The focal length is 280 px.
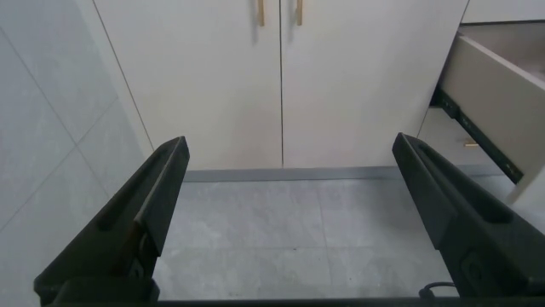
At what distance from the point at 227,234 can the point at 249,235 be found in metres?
0.07

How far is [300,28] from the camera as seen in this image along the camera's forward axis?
63.6 cm

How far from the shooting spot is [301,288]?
73.9 cm

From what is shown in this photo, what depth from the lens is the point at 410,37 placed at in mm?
648

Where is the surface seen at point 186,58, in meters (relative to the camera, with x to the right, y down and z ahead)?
(-0.209, -0.242, 0.680)

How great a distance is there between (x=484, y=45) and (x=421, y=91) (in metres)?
0.17

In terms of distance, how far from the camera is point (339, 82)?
2.386 ft

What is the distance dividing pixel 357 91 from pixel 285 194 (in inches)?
17.27

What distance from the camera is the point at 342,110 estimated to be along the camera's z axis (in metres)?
0.79

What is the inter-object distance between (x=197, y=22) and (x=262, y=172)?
1.827ft

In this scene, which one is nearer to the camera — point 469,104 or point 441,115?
point 469,104

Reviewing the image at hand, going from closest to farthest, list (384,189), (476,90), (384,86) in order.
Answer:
(476,90) < (384,86) < (384,189)

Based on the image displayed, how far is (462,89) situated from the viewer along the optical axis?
0.65 metres

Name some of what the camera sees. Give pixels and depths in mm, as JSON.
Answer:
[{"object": "double cabinet doors", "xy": [282, 77], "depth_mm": 717}]

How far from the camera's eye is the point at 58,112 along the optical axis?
1.777 feet

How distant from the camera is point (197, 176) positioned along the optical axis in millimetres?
1028

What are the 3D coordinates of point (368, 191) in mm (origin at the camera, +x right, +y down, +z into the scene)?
(349, 122, 999)

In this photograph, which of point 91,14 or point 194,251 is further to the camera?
point 194,251
